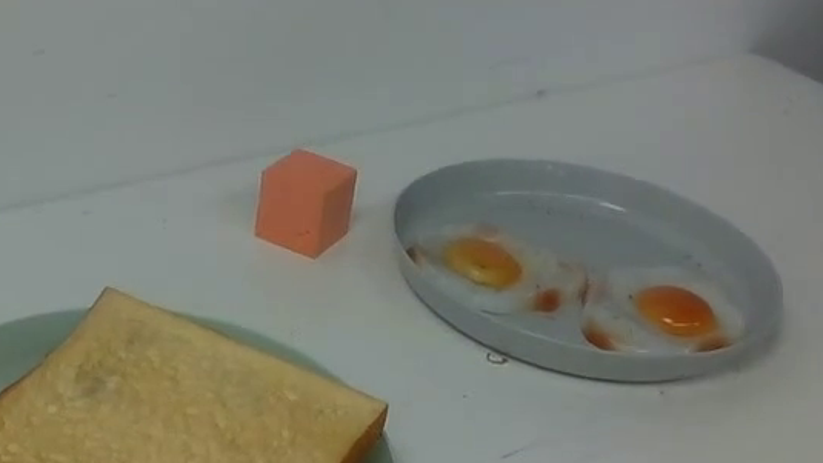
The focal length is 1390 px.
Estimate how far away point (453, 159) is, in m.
0.79
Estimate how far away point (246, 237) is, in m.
0.68
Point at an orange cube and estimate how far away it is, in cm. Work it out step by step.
Location: (306, 182)
Endpoints: (295, 251), (314, 154)
Apparent size = sqrt((314 - 295)**2 + (251 - 154)**2) = 99 px
True size ~ 4.8 cm
Depth = focal length * true size / apparent size = 1390 * 4.8 / 99 = 67.4 cm
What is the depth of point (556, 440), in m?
0.57
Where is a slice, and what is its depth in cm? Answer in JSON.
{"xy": [162, 456], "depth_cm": 45.3}
